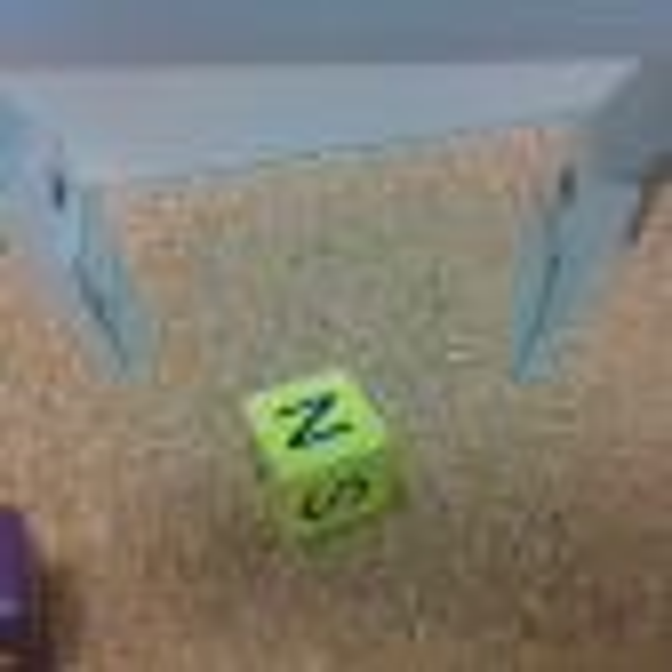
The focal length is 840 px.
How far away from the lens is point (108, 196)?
1.289ft

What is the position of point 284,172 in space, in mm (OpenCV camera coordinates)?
(-29, -81, 412)

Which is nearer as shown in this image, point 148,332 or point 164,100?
point 148,332

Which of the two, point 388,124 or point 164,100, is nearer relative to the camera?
point 164,100

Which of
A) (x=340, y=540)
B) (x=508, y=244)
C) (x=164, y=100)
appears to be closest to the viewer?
(x=340, y=540)

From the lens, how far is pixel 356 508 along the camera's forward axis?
10.30 inches

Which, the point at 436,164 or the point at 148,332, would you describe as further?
the point at 436,164

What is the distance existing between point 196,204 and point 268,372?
0.114m

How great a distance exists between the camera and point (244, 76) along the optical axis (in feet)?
1.334

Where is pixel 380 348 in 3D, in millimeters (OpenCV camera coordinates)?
(14, 4, 324)

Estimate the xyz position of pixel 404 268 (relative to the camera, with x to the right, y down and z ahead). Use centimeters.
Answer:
(2.6, -3.0, 35.9)

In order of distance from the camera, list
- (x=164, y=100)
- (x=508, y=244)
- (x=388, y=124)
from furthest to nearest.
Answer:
(x=388, y=124)
(x=164, y=100)
(x=508, y=244)

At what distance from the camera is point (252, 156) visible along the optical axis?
1.354 feet

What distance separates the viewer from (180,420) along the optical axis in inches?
11.67

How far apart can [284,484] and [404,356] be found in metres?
0.098

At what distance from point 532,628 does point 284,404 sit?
9.7cm

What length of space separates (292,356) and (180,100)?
15.6 cm

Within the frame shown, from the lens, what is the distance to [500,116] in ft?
1.442

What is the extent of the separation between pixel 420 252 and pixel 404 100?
104mm

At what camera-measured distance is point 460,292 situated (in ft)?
1.143

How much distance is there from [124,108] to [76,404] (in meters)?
0.162

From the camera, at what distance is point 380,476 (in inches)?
10.07

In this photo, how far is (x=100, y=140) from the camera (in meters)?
0.396
